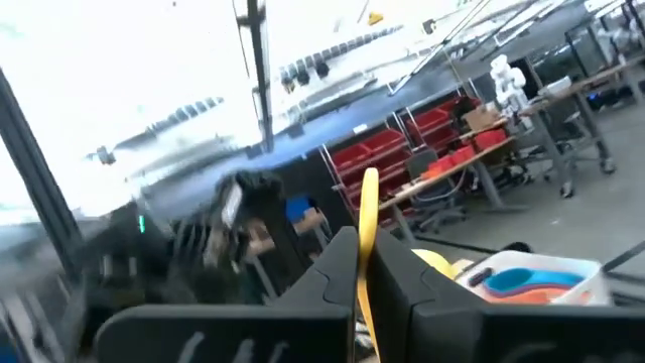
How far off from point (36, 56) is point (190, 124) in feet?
5.038

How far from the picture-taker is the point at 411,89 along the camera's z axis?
181.43 inches

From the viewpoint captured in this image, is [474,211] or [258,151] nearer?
[474,211]

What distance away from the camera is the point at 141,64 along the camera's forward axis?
3149 millimetres

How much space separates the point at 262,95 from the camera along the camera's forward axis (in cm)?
346.4

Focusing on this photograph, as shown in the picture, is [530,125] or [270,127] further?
[270,127]

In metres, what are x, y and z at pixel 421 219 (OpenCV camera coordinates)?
(1.167, 0.426, 3.895)

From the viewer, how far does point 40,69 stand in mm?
2756

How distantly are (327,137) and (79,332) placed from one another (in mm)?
4347

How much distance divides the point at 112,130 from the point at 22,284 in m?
2.134

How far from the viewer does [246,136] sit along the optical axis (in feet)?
14.480

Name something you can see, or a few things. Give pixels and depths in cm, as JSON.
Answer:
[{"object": "white basket", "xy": [596, 287], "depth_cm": 41.8}]

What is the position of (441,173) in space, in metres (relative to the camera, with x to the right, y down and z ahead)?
(1.184, -0.096, 3.276)

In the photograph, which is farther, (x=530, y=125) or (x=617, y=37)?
(x=617, y=37)

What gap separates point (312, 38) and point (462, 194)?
8.434 ft

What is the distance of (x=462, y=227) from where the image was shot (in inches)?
141.91

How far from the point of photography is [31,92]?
289.6cm

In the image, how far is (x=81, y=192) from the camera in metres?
3.841
